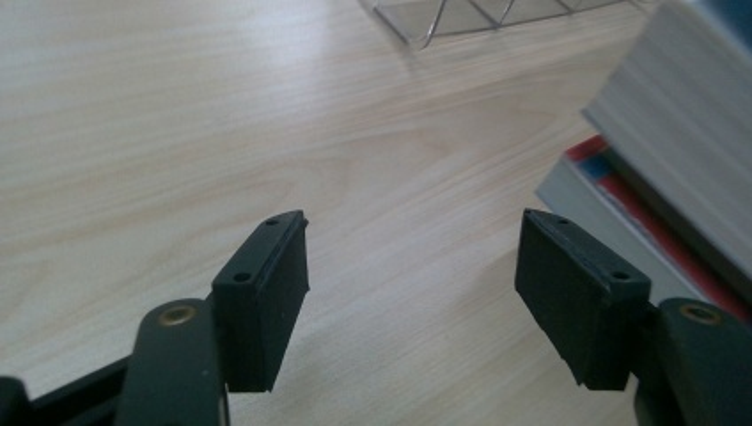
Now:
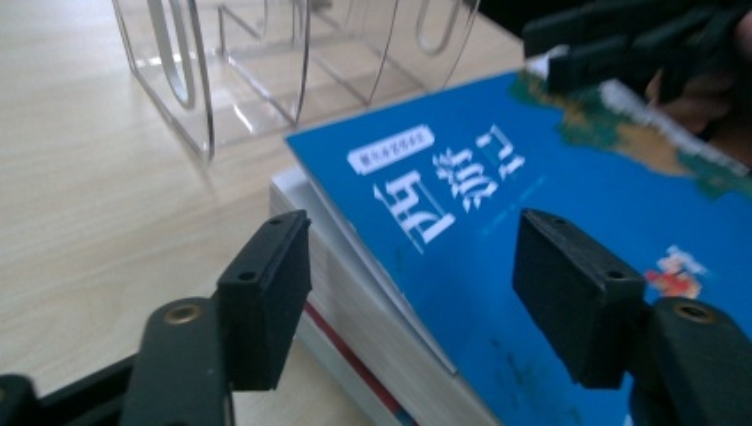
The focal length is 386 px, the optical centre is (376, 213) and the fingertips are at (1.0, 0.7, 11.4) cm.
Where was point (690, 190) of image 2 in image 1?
out of view
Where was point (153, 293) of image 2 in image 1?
[376, 175]
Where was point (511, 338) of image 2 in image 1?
out of view
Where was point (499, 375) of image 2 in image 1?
out of view
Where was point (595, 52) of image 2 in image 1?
out of view
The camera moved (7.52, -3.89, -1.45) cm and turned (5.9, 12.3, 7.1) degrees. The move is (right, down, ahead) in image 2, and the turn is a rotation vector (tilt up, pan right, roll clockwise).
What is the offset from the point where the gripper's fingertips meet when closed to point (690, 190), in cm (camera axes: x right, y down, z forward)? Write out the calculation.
Same point in image 1: out of view, so can't triangulate
Depth ≈ 20.7 cm
Right of the camera ≈ 17.1 cm
Down from the camera ≈ -1.2 cm
Offset = (right, down, depth) - fingertips = (17.1, -1.2, 20.7) - (1.0, 0.7, 11.4) = (16.1, -1.9, 9.3) cm
Between the fingers? no
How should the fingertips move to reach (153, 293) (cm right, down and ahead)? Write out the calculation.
Same point in image 1: (376, 175)
Lens distortion: small
Without the rotation = (376, 175) rotated by (-5.9, -12.3, -7.1) degrees = (290, 220)
Disparity in x = 290 - 153 = 137 px
Pixels from centre = 290 - 376 = -86 px
Depth = (focal length * move right - pixels from centre * move ahead) / disparity = (386 * 7.52 - (-86) * (-1.45)) / 137 = (2902.72 - 124.7) / 137 = 2778.02 / 137 = 20.3 cm
Right of the camera = (x - centre x) * depth / focal length = (153 - 376) * 20.3 / 386 = -11.7 cm
Down from the camera = (y - centre y) * depth / focal length = (293 - 213) * 20.3 / 386 = 4.2 cm
Offset = (right, down, depth) - fingertips = (-11.7, 4.2, 20.3) - (1.0, 0.7, 11.4) = (-12.7, 3.5, 8.9) cm
Between the fingers? no
